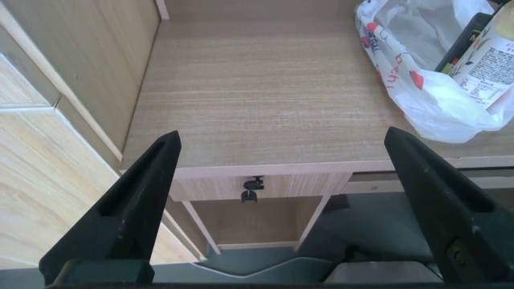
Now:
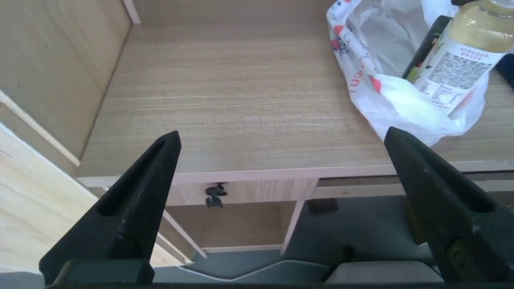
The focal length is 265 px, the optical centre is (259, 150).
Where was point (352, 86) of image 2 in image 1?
[390, 82]
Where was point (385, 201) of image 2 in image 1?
[396, 199]
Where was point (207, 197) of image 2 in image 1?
[244, 190]
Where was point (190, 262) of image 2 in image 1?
[204, 258]
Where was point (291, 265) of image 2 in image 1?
[304, 262]
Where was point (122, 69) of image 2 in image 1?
[155, 64]
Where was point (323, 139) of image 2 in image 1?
[360, 134]
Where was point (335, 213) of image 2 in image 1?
[347, 211]
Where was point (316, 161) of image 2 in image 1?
[355, 155]
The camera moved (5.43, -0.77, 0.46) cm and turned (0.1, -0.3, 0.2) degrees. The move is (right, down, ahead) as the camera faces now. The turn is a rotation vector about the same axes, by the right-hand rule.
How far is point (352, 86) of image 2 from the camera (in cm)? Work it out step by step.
Same point in image 1: (390, 82)
Lens distortion: small
Corrected for the turn = (390, 82) rotated by (-0.1, 0.3, -0.2) degrees = (391, 82)
Shift in x = 391 - 352 = 39 px
Pixels from centre = 391 - 259 = 132 px
Depth = (focal length * move right - pixels from centre * move ahead) / shift = (265 * 5.43 - 132 * 0.46) / 39 = (1438.95 - 60.72) / 39 = 1378.23 / 39 = 35.3 cm
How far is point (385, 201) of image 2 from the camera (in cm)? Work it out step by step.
Same point in image 1: (396, 199)
Lens distortion: small
Corrected for the turn = (396, 199) rotated by (-0.1, 0.3, -0.2) degrees = (398, 199)
Shift in x = 398 - 385 = 13 px
Pixels from centre = 398 - 259 = 139 px
Depth = (focal length * move right - pixels from centre * move ahead) / shift = (265 * 5.43 - 139 * 0.46) / 13 = (1438.95 - 63.94) / 13 = 1375.01 / 13 = 105.8 cm
